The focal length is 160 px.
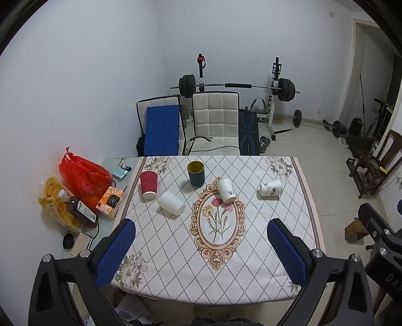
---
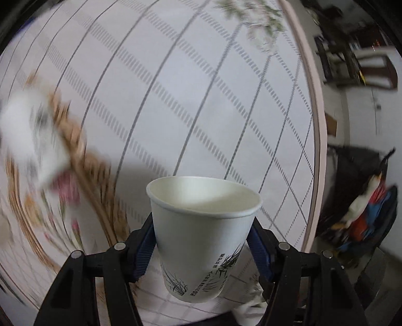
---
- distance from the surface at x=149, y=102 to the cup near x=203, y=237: 13.8 cm
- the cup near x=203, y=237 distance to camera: 7.3 cm
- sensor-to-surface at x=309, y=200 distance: 25.6 cm
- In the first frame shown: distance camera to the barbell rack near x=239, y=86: 190.0 cm
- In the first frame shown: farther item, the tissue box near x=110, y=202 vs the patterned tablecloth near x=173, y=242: the tissue box
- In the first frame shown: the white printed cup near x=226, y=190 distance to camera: 65.1 cm
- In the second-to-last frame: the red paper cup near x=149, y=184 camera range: 69.9 cm
